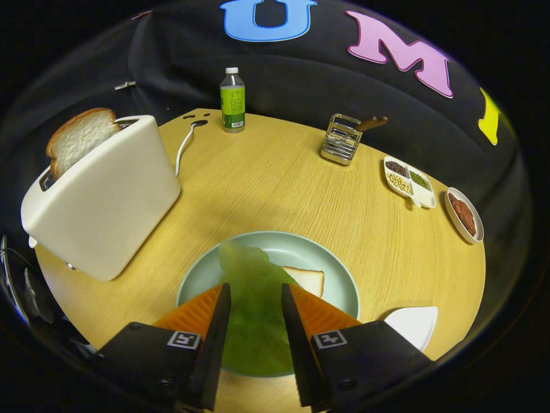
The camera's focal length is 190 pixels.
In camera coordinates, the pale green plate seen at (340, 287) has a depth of 20.1 centimetres.
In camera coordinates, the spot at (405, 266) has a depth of 23.7 centimetres.
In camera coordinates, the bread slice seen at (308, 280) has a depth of 19.1 centimetres.
